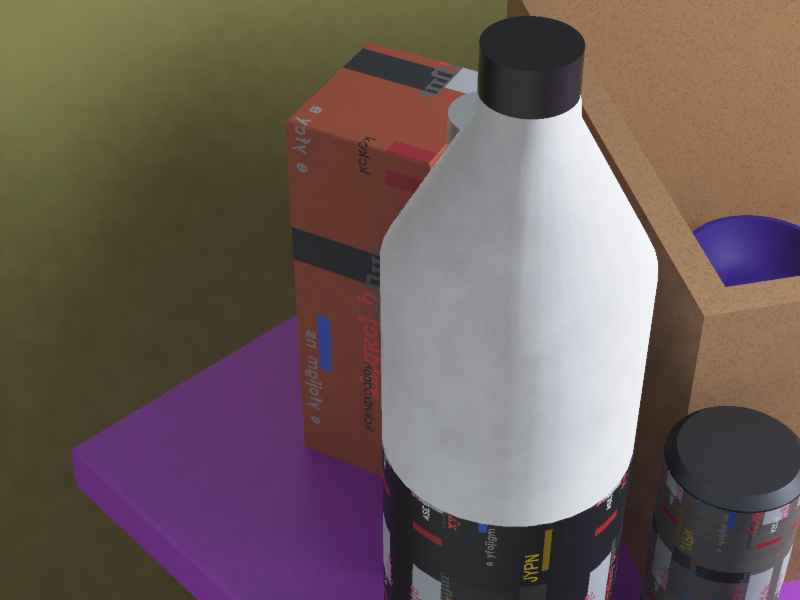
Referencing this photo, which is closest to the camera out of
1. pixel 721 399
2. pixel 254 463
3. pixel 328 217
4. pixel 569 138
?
pixel 569 138

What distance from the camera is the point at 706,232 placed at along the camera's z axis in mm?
819

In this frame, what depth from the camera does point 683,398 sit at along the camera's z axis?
1.918 feet

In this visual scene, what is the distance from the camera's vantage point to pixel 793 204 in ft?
2.836

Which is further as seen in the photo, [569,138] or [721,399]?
[721,399]

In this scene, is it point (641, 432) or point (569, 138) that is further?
point (641, 432)

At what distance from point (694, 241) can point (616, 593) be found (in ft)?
0.574

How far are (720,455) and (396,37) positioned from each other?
0.556m

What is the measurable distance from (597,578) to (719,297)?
11.4 centimetres

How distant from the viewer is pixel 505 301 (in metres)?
0.440

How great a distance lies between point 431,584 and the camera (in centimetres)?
52.7

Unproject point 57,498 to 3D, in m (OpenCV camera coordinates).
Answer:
(-0.232, 0.134, 1.017)

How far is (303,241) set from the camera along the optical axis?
64.7cm

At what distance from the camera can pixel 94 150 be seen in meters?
0.890

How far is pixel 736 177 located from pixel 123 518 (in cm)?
38.4

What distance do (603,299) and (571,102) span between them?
0.060m

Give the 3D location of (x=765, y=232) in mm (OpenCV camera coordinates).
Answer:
(201, -37, 826)

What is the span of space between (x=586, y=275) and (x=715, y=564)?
16.3cm

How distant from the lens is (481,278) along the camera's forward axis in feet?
1.445

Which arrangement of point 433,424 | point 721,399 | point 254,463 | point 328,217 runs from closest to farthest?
point 433,424, point 721,399, point 328,217, point 254,463

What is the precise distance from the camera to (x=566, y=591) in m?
0.523

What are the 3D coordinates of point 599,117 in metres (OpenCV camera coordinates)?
(0.086, -0.079, 0.649)

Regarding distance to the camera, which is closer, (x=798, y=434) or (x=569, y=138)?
(x=569, y=138)
